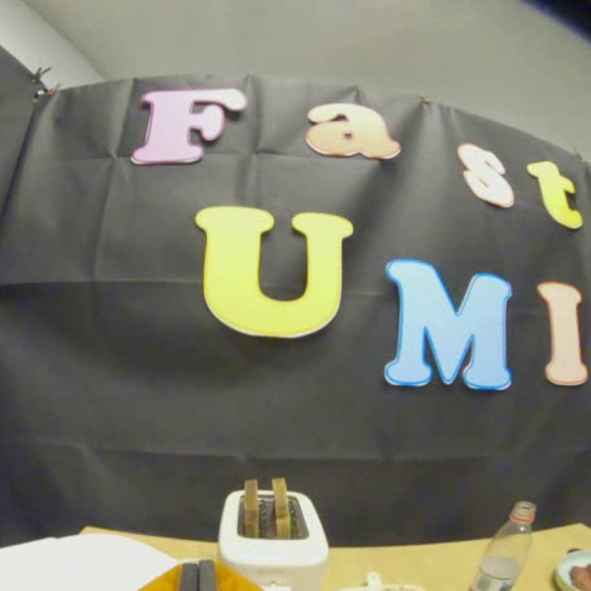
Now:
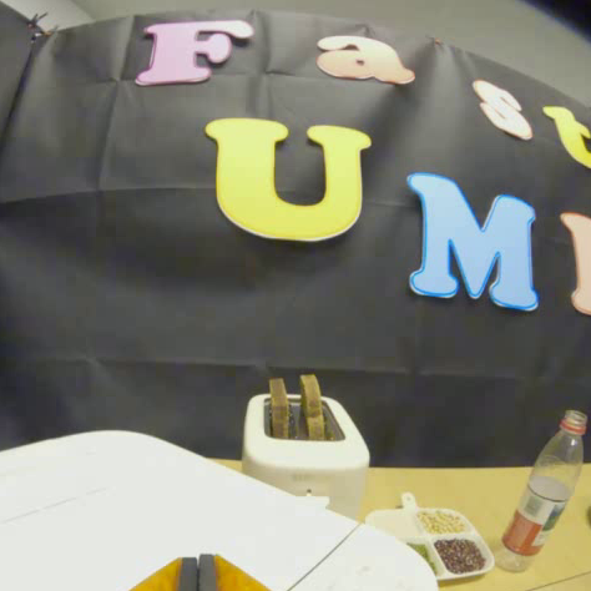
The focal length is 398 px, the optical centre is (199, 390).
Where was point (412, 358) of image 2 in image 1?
[386, 443]
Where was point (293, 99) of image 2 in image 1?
[280, 181]
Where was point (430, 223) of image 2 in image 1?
[407, 312]
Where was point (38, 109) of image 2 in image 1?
[37, 188]
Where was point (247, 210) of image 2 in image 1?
[232, 307]
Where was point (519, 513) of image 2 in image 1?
[472, 589]
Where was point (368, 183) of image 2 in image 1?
[348, 274]
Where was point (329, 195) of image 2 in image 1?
[310, 289]
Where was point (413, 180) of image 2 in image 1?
[392, 267]
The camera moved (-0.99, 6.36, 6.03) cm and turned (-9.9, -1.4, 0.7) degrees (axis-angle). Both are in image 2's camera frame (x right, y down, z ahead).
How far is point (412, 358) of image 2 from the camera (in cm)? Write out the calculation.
In image 1: (386, 443)
Lens distortion: too large to triangulate
Depth ≈ 73.6 cm
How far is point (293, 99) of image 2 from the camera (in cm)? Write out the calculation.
In image 1: (280, 181)
Lens distortion: too large to triangulate
Depth ≈ 63.9 cm
